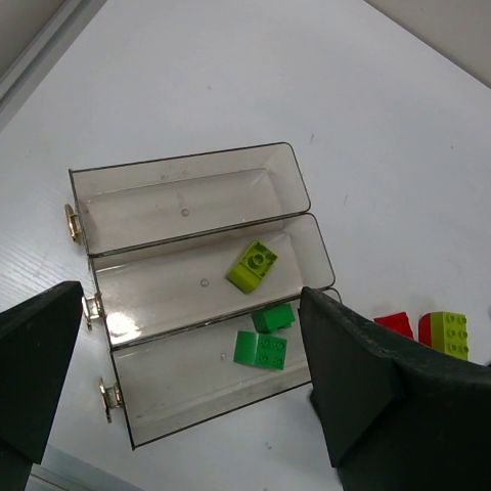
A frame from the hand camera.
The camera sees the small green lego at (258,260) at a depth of 43cm.
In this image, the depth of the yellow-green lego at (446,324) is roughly 45cm.
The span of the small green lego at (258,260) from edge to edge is 3cm.
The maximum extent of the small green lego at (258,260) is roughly 5cm.
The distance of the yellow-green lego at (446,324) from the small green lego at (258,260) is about 23cm.
